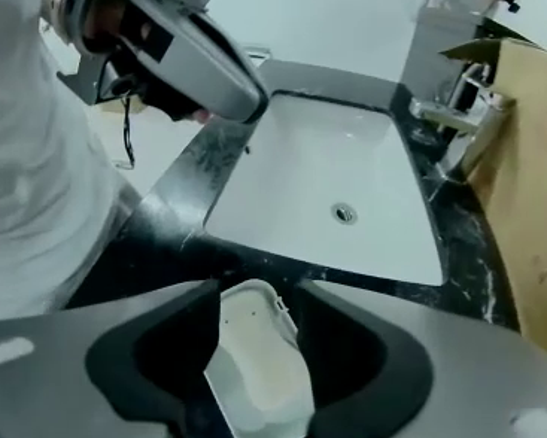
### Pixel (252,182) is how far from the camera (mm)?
318 mm.

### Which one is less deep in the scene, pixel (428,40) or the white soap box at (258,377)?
The white soap box at (258,377).

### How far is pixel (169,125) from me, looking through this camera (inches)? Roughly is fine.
71 in.

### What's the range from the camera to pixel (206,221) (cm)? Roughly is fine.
27 cm.

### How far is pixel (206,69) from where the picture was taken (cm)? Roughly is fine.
10 cm.

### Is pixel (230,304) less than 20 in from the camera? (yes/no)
Yes.

